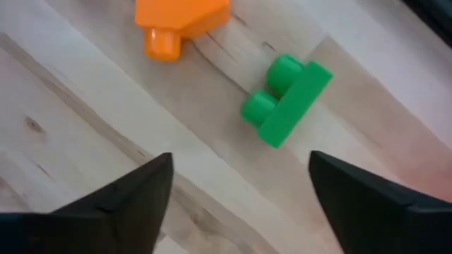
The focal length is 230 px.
Q1. Which sideways direction, left or right, would bring the gripper nearer to the orange block at <173, 20> as the camera sees it?
A1. left

Q2. To move the orange block at <173, 20> onto the spot of the green block at <299, 81> by the shortest path, which way does it go in the image, left or right?
A2. right

Q3. Which side border of the image, right or left, has less space between it and the green block at <299, 81>?
A3. right

